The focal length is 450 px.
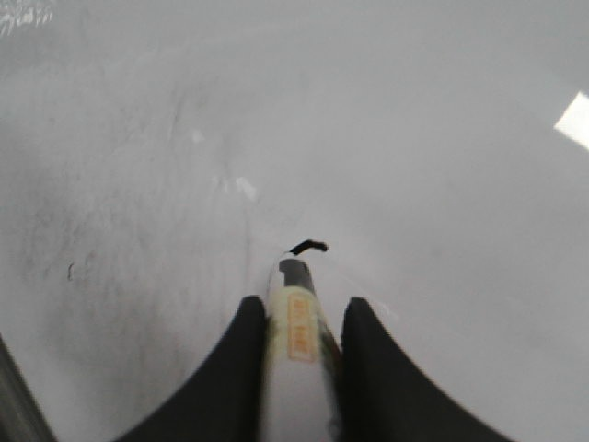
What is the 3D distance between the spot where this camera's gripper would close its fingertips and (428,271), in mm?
67

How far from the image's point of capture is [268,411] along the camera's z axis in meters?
0.076

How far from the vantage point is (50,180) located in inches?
9.48

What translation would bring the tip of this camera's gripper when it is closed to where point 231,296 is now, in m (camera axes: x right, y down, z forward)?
(-0.029, 0.004, 0.072)

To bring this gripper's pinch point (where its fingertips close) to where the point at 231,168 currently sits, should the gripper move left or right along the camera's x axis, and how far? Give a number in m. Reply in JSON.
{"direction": "left", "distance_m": 0.031}

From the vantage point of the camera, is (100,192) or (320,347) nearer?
(320,347)

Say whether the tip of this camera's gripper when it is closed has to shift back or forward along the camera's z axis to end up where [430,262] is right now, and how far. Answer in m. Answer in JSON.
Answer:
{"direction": "forward", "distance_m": 0.047}

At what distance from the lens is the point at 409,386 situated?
2.97 inches

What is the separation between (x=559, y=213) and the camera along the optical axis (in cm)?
15.3

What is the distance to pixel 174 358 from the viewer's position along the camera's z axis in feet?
0.630

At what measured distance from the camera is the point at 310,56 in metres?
0.200

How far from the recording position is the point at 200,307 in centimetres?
19.3

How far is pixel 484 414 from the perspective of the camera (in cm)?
14.9

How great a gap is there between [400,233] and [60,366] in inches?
6.60

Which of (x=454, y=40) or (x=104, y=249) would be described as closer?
(x=454, y=40)

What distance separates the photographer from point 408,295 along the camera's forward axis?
16.5 centimetres

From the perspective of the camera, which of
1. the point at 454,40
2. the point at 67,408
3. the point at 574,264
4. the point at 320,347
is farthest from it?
the point at 67,408

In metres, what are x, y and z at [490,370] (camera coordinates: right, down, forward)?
(0.064, 0.053, 0.150)

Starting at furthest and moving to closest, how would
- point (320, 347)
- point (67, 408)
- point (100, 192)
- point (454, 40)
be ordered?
point (100, 192) → point (67, 408) → point (454, 40) → point (320, 347)

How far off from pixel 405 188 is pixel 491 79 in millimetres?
51

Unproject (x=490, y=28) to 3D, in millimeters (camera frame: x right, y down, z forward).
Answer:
(74, -70, 174)

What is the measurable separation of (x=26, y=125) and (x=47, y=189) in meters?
0.046

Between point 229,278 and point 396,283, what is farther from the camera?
point 229,278

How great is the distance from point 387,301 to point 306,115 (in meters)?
0.085

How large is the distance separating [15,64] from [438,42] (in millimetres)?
245

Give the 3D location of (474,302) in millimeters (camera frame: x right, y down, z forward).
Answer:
(61, 31, 156)
